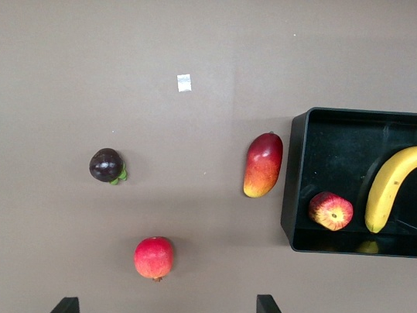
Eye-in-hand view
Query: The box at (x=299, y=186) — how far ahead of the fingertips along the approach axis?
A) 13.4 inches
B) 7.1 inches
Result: A
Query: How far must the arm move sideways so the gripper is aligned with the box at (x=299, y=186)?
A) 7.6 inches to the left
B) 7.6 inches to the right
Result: B
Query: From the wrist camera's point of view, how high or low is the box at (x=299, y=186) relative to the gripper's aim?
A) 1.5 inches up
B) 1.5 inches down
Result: A
